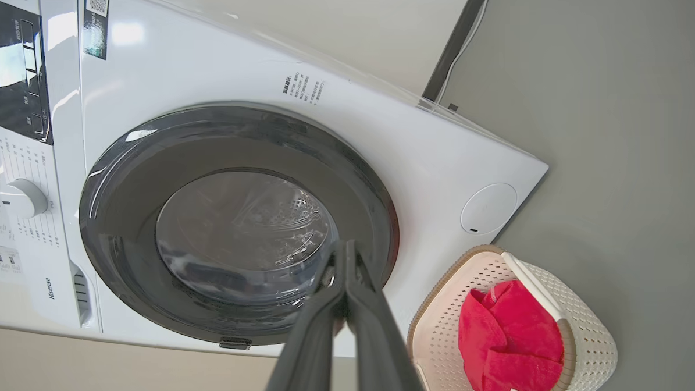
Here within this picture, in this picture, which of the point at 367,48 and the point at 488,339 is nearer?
the point at 488,339

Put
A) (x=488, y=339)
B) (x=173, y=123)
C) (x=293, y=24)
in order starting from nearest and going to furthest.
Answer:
1. (x=173, y=123)
2. (x=488, y=339)
3. (x=293, y=24)

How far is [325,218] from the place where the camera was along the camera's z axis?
18.41 inches

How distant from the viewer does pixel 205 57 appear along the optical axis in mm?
329

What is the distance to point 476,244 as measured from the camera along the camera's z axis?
55.5 cm

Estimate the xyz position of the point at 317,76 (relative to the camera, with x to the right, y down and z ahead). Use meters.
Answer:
(-0.038, -0.151, 0.361)

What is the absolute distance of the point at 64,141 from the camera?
1.144 feet

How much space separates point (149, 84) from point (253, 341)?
479mm

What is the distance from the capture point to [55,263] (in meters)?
0.44

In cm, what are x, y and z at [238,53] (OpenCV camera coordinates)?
(-13.1, -16.9, 33.4)

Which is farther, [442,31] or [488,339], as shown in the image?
[442,31]

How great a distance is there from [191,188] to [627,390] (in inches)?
25.33

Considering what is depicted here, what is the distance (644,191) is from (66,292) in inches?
37.16

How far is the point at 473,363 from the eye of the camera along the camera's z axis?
45.5 cm

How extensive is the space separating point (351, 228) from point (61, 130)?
1.361ft

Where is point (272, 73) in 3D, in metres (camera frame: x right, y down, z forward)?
(-0.094, -0.152, 0.350)

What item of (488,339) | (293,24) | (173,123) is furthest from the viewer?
(293,24)

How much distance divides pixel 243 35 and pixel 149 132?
6.22 inches

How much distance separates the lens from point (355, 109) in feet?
1.26

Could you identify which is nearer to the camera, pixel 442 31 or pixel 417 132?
pixel 417 132

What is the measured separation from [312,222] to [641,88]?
0.55 m

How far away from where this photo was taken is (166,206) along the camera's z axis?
41.0 cm

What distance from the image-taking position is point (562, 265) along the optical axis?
0.45m
